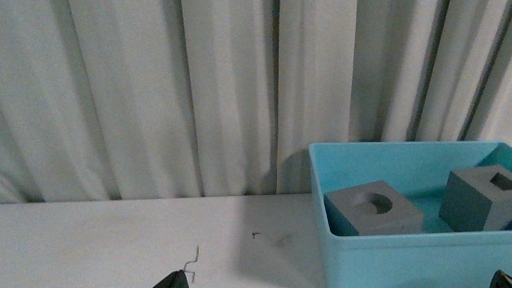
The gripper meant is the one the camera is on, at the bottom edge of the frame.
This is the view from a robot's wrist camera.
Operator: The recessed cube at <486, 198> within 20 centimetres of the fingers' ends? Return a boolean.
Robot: false
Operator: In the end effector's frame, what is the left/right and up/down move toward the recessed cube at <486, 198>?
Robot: It's 23.8 centimetres to the right and 17.2 centimetres down in the gripper's frame.
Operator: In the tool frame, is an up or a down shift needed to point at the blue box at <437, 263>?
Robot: To aim directly at the blue box at <437, 263>, the end effector must shift, in its own frame, down.
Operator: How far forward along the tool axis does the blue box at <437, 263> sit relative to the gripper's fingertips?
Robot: Around 23.2 centimetres to go.
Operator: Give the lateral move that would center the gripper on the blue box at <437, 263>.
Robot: It comes to 14.3 centimetres to the right.
